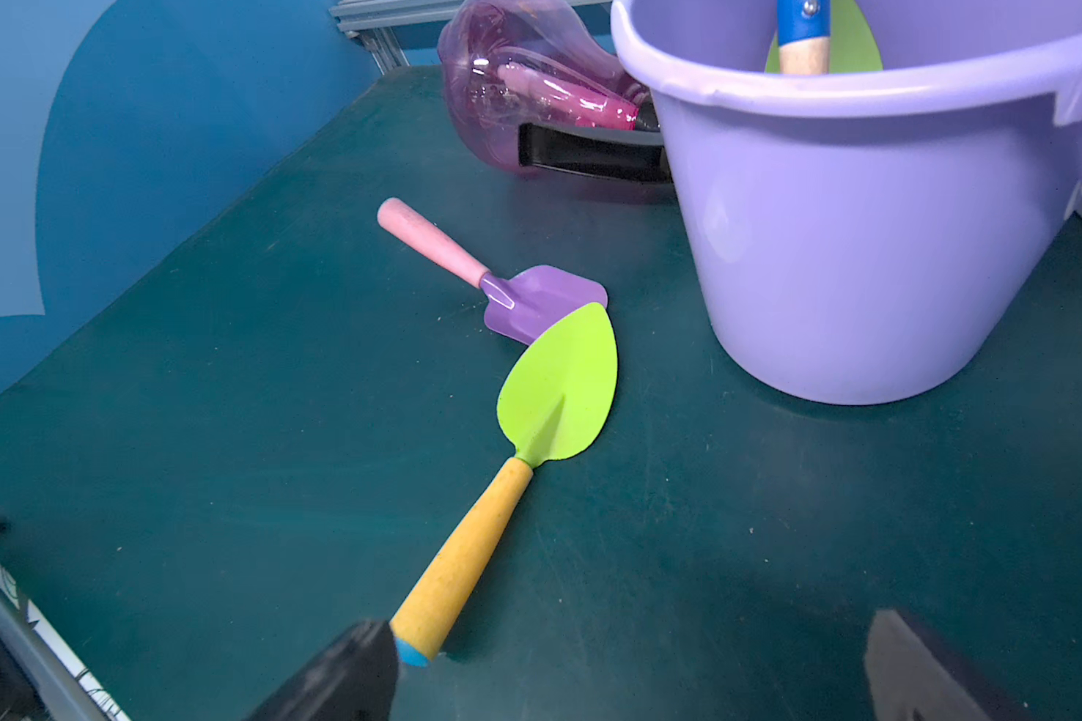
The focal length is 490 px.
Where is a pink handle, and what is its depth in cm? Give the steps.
Pixel: (400, 217)
Endpoints: (380, 206), (482, 278)
Size in pixels = √((482 - 380)² + (278 - 206)²) = 125 px
True size ≈ 9.8 cm
Depth = focal length · true size / size in pixels = 490 · 9.8 / 125 = 38.4 cm
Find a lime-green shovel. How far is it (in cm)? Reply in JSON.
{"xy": [557, 391], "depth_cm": 32.0}
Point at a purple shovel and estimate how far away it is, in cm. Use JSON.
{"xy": [542, 294], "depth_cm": 37.7}
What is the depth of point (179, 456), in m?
0.379
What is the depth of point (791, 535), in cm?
24.5
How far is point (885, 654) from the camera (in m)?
0.091
